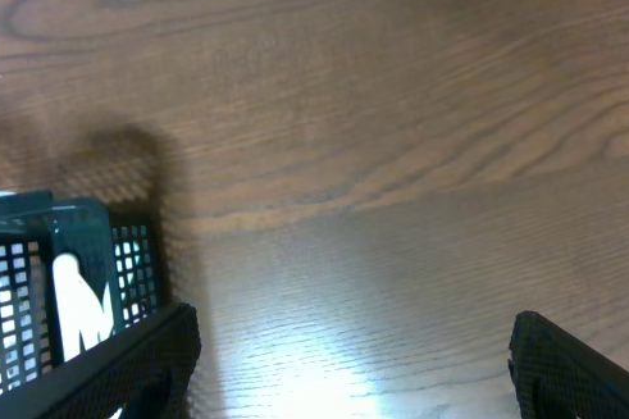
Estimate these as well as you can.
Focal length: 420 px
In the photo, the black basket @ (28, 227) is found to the left of the gripper.
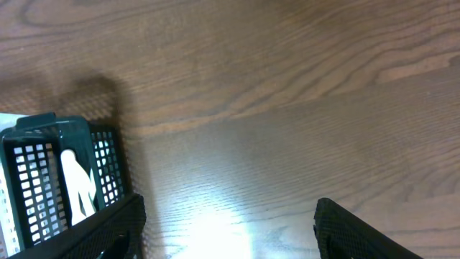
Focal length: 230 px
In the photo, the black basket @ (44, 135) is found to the left of the gripper.
